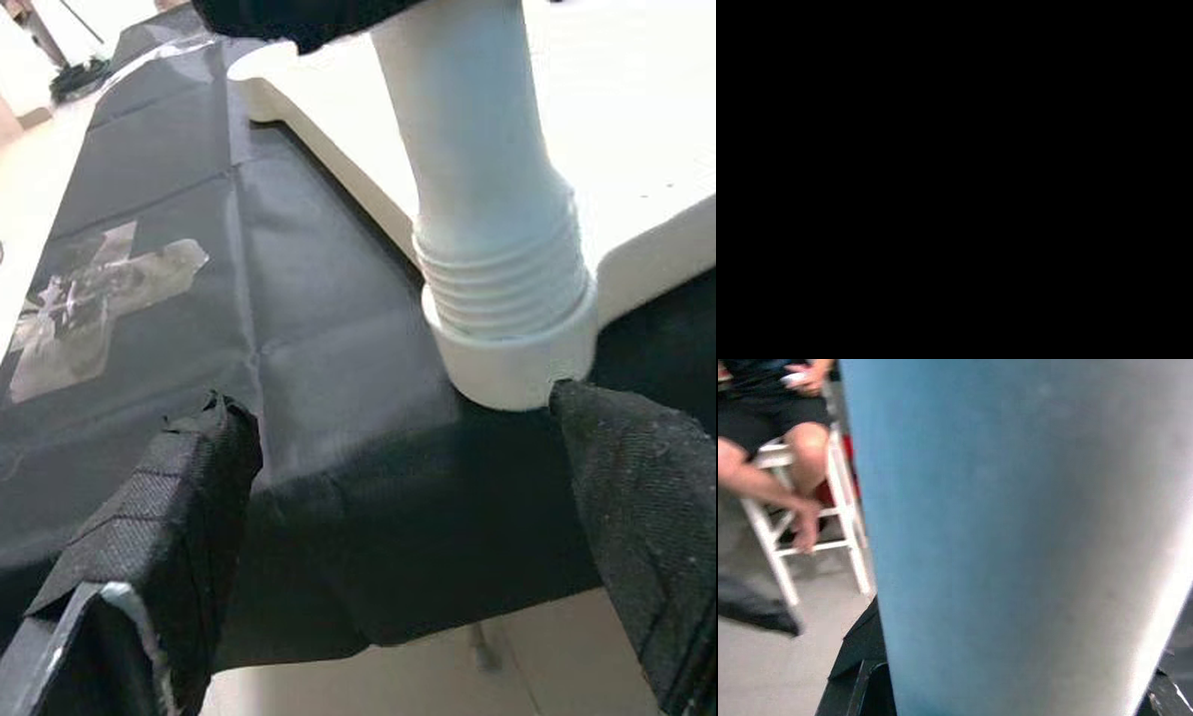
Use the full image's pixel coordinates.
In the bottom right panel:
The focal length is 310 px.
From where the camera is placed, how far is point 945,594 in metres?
0.050

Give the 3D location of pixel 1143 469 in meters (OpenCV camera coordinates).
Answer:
(0.024, -0.009, 0.040)

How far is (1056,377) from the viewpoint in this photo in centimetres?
3.6

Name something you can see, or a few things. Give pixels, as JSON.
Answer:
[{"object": "person", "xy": [750, 435]}, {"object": "white stool", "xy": [839, 544]}]

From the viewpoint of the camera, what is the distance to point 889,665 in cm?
6.1

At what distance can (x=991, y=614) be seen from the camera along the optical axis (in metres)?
0.049

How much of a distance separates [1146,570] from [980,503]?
0.089 feet

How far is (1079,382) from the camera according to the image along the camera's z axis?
3.6 centimetres

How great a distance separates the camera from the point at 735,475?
37.58 inches

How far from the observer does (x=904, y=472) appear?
0.144ft

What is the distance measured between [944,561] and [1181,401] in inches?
1.43

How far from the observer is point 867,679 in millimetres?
61

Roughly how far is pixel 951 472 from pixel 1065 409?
16mm

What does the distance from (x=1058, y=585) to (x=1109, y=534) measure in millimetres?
10

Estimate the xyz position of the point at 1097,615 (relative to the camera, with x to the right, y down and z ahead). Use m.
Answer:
(0.022, 0.012, 0.048)
